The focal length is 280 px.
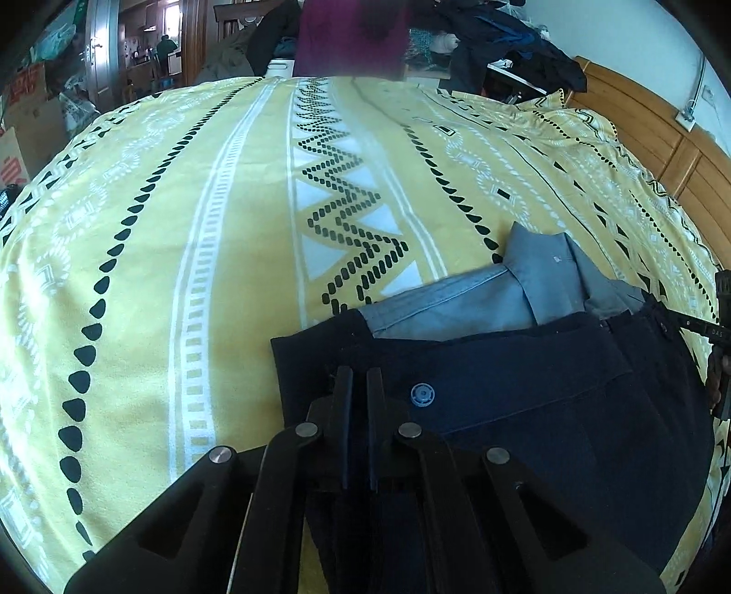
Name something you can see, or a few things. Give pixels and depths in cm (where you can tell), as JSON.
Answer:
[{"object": "yellow patterned bedspread", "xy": [205, 228], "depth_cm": 18.4}, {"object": "snap button", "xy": [422, 394], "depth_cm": 13.0}, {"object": "dark navy garment", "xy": [525, 389], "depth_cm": 13.7}, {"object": "wooden headboard", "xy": [662, 136]}, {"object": "grey-blue collared shirt", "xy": [480, 297], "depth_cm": 19.2}, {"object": "magenta garment", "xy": [352, 36]}]

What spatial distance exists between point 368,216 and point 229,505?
0.217m

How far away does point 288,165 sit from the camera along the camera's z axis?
10.06 inches

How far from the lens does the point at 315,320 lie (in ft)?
0.520

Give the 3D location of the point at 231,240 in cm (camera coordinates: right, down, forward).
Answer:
(-9.5, -4.4, 18.1)

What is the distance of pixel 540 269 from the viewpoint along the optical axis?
0.222m

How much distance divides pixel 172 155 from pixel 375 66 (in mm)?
1062

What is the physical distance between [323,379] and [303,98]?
21.44 inches

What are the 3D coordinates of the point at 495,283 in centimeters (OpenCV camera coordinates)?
(10.1, -1.4, 20.1)

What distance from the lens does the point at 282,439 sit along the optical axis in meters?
0.073

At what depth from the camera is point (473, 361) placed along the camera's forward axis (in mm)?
142

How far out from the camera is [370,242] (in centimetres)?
20.7

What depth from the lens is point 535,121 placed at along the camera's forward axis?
74.1 cm

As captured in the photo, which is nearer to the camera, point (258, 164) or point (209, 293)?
point (209, 293)

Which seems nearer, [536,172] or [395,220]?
[395,220]

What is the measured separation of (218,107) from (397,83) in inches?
25.96

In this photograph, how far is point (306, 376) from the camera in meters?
0.129

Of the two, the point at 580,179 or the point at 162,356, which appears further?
the point at 580,179
